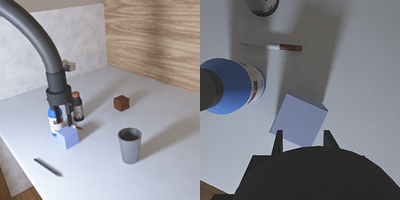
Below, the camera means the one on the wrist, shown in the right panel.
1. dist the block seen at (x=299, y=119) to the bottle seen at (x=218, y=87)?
About 101 mm.
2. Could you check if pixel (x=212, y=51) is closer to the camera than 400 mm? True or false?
True.
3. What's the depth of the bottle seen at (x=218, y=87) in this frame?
About 119 mm.
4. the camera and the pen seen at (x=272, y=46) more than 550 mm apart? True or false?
False.
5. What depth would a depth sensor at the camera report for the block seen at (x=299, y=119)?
About 198 mm.
